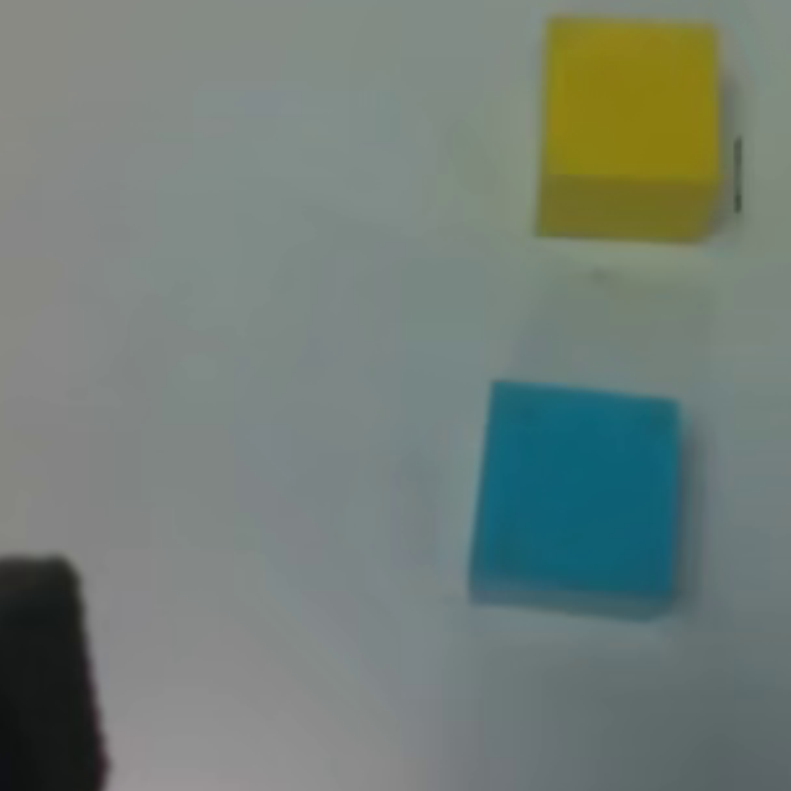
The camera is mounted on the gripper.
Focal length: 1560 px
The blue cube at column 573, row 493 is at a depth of 30.5cm.
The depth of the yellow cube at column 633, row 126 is 33.5cm.
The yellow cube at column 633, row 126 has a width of 4.0cm.
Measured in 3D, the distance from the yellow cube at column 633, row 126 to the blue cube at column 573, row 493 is 8.0cm.
